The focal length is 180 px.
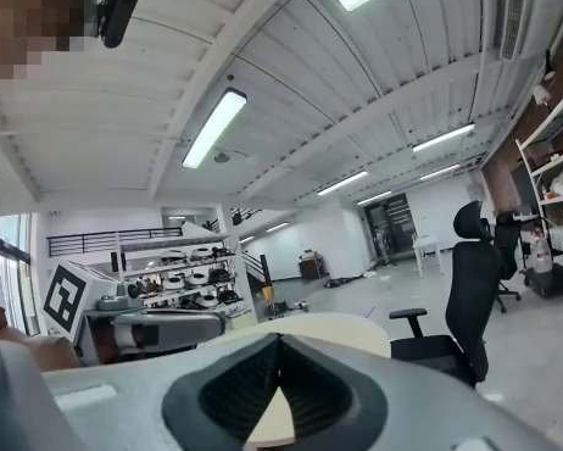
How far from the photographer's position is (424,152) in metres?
3.512

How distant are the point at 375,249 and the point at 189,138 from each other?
5.324 metres

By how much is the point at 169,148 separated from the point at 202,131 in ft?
1.842

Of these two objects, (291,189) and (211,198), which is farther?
(291,189)

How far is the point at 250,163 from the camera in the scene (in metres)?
2.938

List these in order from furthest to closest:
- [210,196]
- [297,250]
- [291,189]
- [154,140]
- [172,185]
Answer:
[297,250] > [291,189] > [210,196] > [172,185] > [154,140]

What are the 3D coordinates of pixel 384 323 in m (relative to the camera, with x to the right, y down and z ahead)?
(1.355, 1.254, 2.008)

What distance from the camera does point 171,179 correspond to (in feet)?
8.784

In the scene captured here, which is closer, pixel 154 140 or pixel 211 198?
pixel 154 140

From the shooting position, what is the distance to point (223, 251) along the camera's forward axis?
293.9 centimetres

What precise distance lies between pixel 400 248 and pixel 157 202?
6.029 metres

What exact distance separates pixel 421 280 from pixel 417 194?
279.3 cm

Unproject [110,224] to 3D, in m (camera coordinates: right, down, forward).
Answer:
(-6.440, -0.187, 5.479)

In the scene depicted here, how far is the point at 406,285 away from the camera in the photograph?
3.121 m

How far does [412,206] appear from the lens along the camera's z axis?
4.762m

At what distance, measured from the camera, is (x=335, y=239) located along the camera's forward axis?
487.5cm

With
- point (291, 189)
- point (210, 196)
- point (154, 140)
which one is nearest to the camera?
point (154, 140)

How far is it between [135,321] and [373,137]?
3.542 m

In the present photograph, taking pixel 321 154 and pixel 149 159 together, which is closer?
pixel 149 159

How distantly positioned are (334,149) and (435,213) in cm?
391.7

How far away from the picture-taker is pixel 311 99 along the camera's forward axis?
188.5cm

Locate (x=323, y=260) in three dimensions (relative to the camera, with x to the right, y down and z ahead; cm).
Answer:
(120.5, 98.1, 509.7)

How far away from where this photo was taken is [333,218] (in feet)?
15.966
